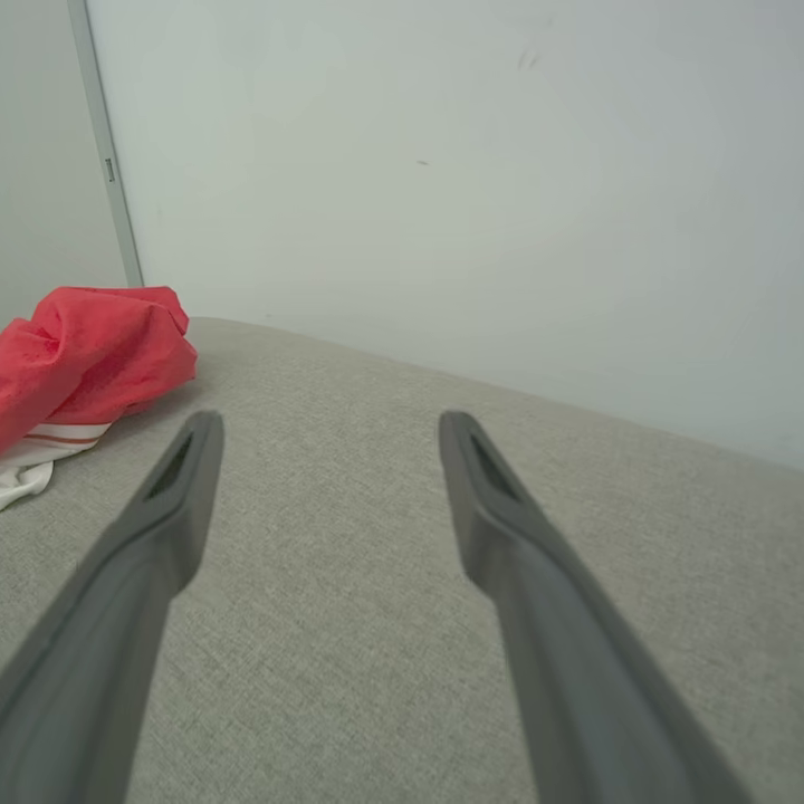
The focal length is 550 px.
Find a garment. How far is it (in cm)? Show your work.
Position in the image: (60, 373)
Edges: (4, 329), (91, 447)
Size in the image = sqrt((91 - 4)^2 + (447 - 329)^2) = 147 px
Real size: about 9.5 cm
Distance = focal length * real size / size in the image = 550 * 9.5 / 147 = 35.5 cm
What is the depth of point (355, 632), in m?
0.237
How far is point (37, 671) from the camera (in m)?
0.059
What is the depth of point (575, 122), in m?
0.487
